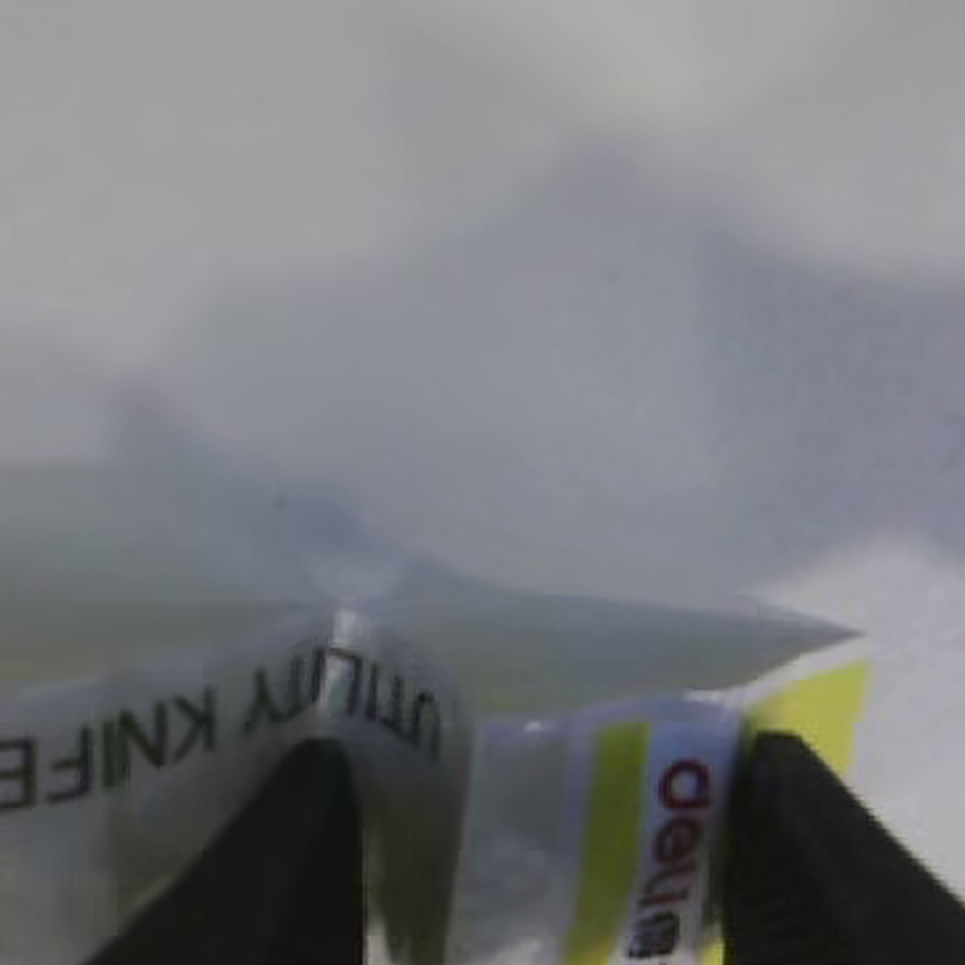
**the yellow waste paper seen at (x=614, y=873) relative to the jaws, all three axes please
A rough figure will do. Say it as you would aloud.**
Right: one centimetre / down: zero centimetres / back: one centimetre

